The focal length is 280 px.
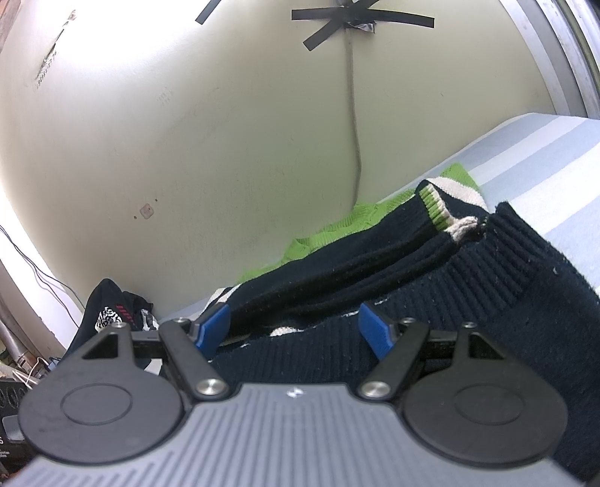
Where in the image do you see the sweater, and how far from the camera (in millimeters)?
(431, 300), 123 millimeters

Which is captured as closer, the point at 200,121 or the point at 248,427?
the point at 248,427

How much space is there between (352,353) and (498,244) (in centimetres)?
9.3

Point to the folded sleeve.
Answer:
(356, 258)

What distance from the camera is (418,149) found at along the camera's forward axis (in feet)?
1.123

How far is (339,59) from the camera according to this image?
1.012 feet

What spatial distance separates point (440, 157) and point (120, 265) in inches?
28.18

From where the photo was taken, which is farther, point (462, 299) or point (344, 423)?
point (462, 299)

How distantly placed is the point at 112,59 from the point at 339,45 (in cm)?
43.8

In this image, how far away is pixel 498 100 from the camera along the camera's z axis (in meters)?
0.276

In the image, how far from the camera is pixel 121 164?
481 millimetres

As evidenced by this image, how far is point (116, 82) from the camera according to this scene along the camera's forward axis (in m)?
0.389

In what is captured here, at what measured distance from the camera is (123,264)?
23.46 inches

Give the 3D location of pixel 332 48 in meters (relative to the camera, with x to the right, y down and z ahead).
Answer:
(0.054, -0.264, 0.302)

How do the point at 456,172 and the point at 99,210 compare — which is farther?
the point at 99,210

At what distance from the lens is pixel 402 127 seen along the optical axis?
335mm

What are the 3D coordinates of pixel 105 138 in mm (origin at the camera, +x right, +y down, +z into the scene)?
(-391, -219, 448)

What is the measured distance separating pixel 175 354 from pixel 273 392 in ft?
0.107

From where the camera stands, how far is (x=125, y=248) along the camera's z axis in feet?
1.884
